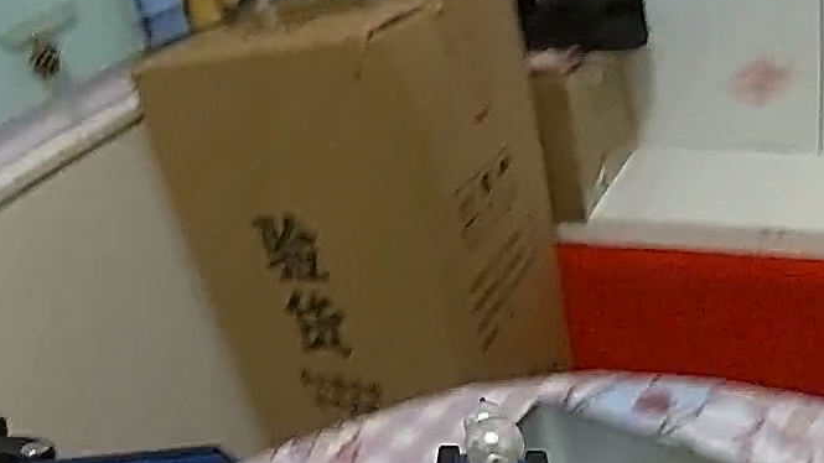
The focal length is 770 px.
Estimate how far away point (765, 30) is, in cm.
122.7
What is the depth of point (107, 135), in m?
0.94
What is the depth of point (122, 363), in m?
1.01
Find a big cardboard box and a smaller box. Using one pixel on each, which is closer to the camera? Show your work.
Big cardboard box: pixel (347, 144), depth ≈ 83.3 cm
Smaller box: pixel (581, 93), depth ≈ 116.3 cm
Depths: 83.3 < 116.3
Answer: big cardboard box
